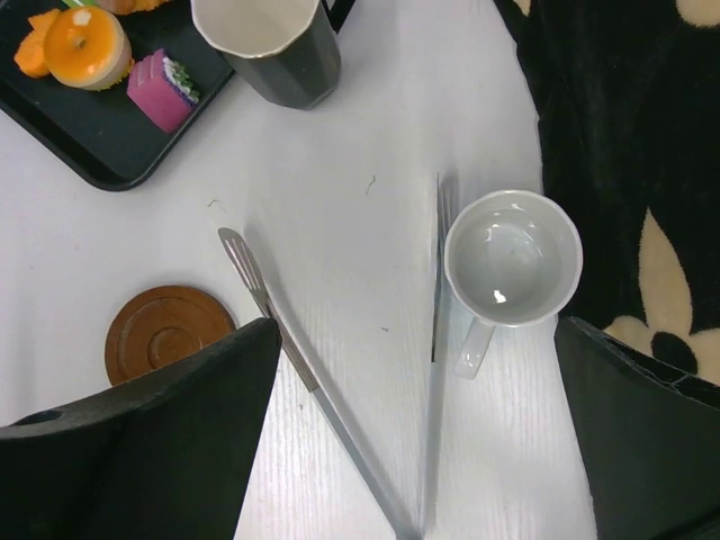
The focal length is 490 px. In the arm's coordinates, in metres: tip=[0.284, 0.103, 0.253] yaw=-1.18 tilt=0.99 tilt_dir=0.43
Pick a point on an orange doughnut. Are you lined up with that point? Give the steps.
Orange doughnut: at (87, 45)
Spot straight below the gripper: (438, 323)
Offset right in the image ≈ -0.284 m
Offset up in the image ≈ 0.227 m
Image right, in the arm's axes = (cos(yaw), sin(yaw)) = (cos(-1.18), sin(-1.18)) = (0.381, -0.925)
Image up, in the arm's axes = (-sin(yaw), cos(yaw)) = (0.925, 0.381)
Move = offset right × image right + offset up × image up = -0.284 × (0.381, -0.925) + 0.227 × (0.925, 0.381) = (0.102, 0.349) m
Target = tip + move = (0.284, 0.103) + (0.102, 0.349) = (0.386, 0.452) m
Distance to move = √(0.102² + 0.349²) = 0.364 m
Lined up (within 0.02 m)? 0.364 ≥ 0.02, so no
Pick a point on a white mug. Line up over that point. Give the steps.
White mug: at (513, 244)
Spot straight below the gripper: (438, 323)
Offset right in the image ≈ 0.060 m
Offset up in the image ≈ 0.063 m
Image right, in the arm's axes = (cos(yaw), sin(yaw)) = (cos(-1.18), sin(-1.18)) = (0.381, -0.925)
Image up, in the arm's axes = (-sin(yaw), cos(yaw)) = (0.925, 0.381)
Move = offset right × image right + offset up × image up = 0.060 × (0.381, -0.925) + 0.063 × (0.925, 0.381) = (0.081, -0.031) m
Target = tip + move = (0.284, 0.103) + (0.081, -0.031) = (0.365, 0.072) m
Distance to move = √(0.081² + (-0.031)²) = 0.087 m
Lined up before moving (within 0.02 m)? 0.087 ≥ 0.02, so no
